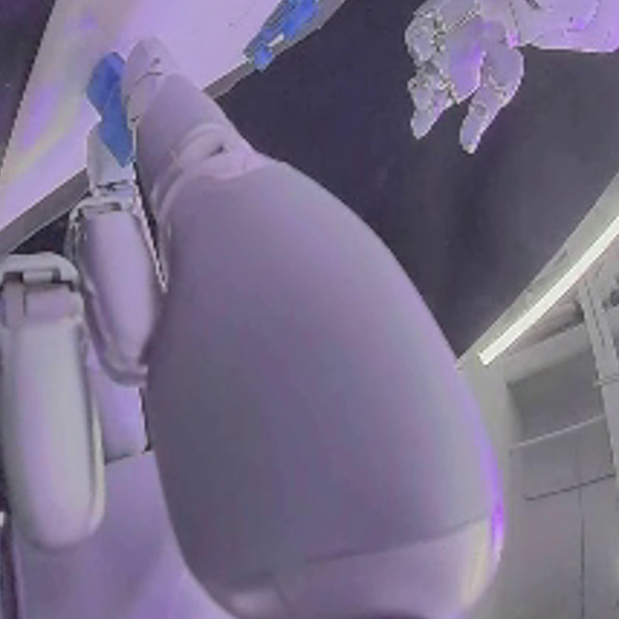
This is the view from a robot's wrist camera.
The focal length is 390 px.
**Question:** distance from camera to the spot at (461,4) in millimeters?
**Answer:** 328

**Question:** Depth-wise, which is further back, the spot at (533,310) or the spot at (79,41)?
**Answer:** spot at (533,310)

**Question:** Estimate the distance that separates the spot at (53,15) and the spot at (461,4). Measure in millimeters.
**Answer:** 385

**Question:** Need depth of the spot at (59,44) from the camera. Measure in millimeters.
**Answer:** 71

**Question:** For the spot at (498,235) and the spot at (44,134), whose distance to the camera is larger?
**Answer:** spot at (498,235)

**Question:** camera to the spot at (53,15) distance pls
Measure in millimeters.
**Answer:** 65

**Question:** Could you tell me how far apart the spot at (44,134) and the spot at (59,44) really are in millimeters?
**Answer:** 46

